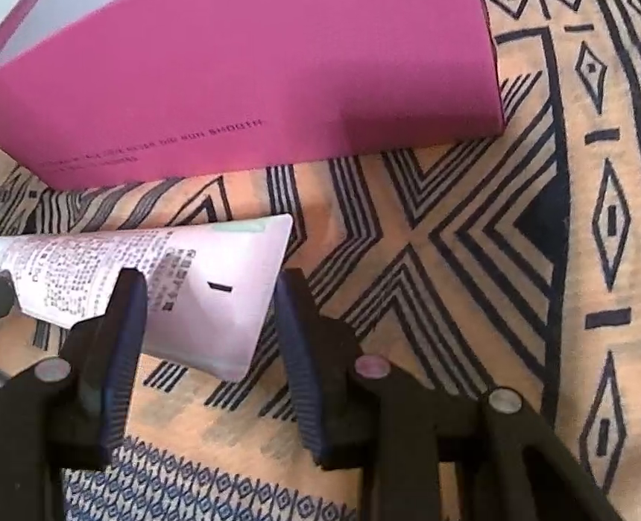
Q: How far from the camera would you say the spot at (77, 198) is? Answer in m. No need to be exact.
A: 0.27m
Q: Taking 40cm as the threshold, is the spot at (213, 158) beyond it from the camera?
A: nope
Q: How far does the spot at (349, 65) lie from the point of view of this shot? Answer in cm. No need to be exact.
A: 15cm
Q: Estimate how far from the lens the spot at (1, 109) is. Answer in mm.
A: 195mm
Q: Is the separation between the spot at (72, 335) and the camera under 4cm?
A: nope
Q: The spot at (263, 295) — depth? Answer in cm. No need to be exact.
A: 13cm
